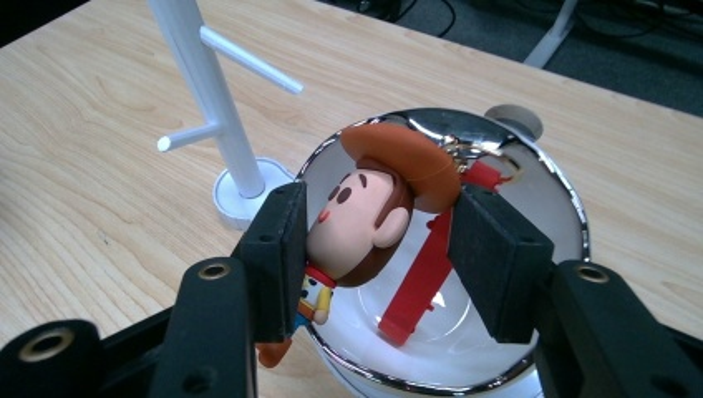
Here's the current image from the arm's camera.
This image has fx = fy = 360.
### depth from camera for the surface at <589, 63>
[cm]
133.0 centimetres

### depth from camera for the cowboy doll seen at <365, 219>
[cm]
9.4 centimetres

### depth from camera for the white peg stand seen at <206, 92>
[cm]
18.8 centimetres

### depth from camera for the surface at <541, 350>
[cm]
7.2 centimetres

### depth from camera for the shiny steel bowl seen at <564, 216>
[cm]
15.1 centimetres

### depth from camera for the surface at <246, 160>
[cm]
23.8 centimetres

